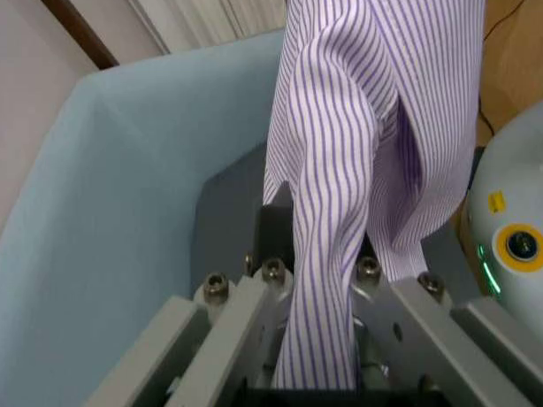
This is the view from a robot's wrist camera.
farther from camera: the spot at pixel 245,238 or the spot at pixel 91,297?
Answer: the spot at pixel 245,238
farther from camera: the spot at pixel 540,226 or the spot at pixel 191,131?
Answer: the spot at pixel 191,131
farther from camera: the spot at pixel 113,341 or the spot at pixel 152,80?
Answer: the spot at pixel 152,80
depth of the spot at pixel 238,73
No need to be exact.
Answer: 703 mm
